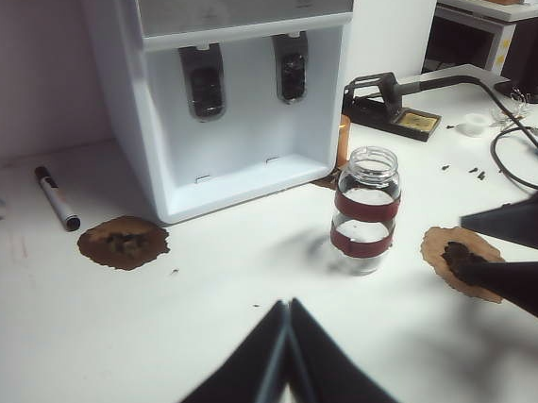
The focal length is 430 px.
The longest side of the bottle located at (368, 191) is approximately 13.5 centimeters.
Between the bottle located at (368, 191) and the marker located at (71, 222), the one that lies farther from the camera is the marker.
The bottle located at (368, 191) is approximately 6.0 centimeters in width.
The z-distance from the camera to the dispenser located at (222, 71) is 46.3 centimeters.
